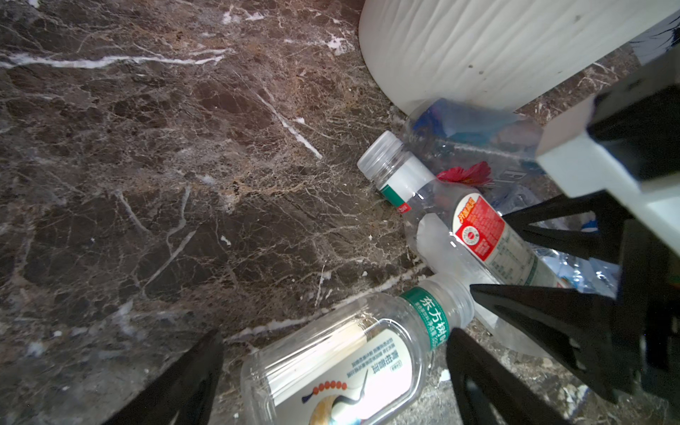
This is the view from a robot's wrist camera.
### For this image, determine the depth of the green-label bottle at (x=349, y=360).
13.0 centimeters.

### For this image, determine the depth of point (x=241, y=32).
24.6 centimeters.

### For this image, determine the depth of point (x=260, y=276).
18.5 centimeters.

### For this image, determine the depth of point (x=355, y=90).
26.6 centimeters.

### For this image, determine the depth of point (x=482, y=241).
17.6 centimeters.

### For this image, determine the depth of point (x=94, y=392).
14.1 centimeters.

